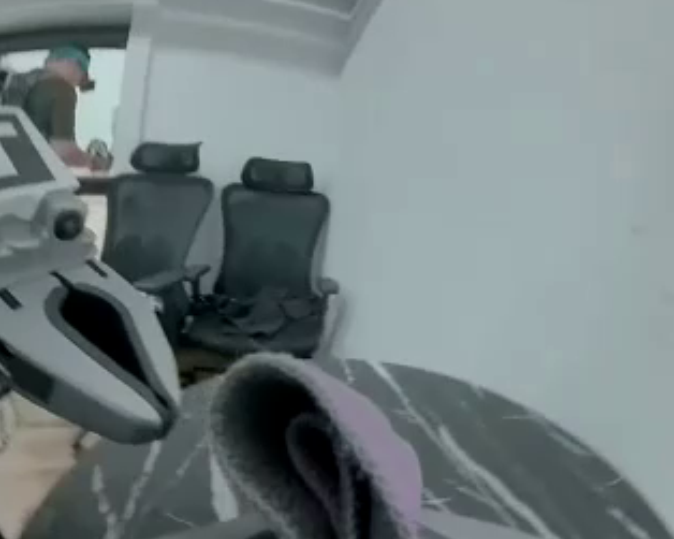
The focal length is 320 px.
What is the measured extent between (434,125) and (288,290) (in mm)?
943

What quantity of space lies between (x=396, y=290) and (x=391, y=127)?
1.995ft

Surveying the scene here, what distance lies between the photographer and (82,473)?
0.247 metres

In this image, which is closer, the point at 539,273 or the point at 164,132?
the point at 539,273

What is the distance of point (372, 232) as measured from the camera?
124.7 centimetres

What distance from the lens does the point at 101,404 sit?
0.111m

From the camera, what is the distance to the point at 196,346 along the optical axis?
1.145 meters

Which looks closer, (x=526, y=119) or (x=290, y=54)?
(x=526, y=119)

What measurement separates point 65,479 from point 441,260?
0.897m

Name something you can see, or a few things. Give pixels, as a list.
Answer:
- purple cloth [331, 488]

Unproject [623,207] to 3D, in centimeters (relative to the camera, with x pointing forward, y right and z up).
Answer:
(46.5, 49.2, 13.5)

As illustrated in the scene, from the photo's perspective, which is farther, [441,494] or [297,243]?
[297,243]

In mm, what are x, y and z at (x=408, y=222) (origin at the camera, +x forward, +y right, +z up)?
(1042, 228, 155)

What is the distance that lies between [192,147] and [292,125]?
0.519m

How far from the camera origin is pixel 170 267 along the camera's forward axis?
4.096 ft

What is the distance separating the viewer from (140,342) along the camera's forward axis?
152 millimetres

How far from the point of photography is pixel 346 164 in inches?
59.61

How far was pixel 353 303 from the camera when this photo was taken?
1.328 meters
